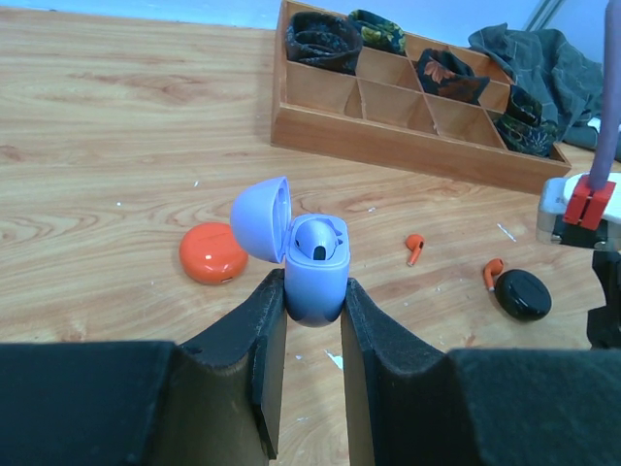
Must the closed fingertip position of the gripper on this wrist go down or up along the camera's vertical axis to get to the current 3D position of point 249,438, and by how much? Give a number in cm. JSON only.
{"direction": "down", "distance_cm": 1.8}

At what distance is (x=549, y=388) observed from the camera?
3.2 cm

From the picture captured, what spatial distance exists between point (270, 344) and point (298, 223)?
4.5 cm

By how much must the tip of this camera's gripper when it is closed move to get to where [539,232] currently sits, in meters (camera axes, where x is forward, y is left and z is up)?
(0.056, -0.123, 0.021)

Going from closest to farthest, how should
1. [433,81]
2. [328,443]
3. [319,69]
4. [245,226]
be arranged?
[245,226]
[328,443]
[319,69]
[433,81]

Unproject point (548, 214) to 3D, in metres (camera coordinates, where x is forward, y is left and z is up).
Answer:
(0.197, -0.122, 0.012)

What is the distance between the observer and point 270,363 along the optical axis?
0.295ft

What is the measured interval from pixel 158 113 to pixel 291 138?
0.135m

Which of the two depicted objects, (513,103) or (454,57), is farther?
(454,57)

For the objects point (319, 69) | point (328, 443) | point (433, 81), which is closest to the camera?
point (328, 443)

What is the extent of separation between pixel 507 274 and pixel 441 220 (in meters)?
0.083

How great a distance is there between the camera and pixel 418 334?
0.298 metres

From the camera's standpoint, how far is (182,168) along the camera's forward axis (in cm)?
33.9

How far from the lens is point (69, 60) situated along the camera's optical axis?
0.390m

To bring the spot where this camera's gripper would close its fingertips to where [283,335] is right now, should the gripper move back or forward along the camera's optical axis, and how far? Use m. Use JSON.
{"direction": "back", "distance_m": 0.026}

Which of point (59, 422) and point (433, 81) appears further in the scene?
point (433, 81)

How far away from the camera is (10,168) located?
0.292 meters

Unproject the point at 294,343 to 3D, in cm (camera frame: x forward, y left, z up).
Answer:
(26.6, 1.5, -7.5)

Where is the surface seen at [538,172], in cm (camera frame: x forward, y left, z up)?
(43.7, -25.8, 7.5)

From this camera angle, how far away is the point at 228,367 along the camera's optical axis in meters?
0.056

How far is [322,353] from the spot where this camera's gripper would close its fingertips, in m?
0.134

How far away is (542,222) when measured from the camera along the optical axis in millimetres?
201

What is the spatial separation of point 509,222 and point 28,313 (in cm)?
44.0

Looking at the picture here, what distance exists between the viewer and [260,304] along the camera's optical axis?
10.8 centimetres

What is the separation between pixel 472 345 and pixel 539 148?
0.871 ft

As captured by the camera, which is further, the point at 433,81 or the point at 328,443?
the point at 433,81

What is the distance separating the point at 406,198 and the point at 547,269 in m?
0.163
